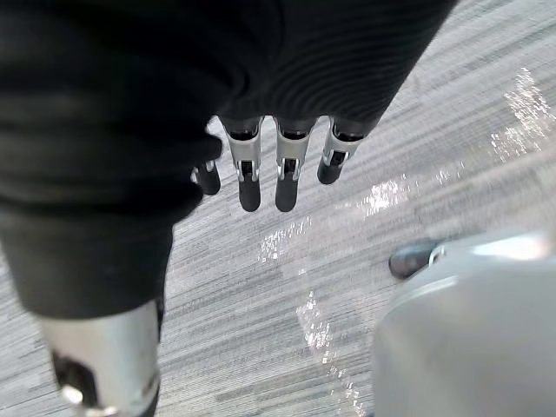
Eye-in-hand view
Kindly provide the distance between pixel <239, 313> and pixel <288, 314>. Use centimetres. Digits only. 11.7
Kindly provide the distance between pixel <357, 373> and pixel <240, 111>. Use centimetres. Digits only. 56.5
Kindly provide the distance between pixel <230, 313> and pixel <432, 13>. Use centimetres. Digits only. 62.2
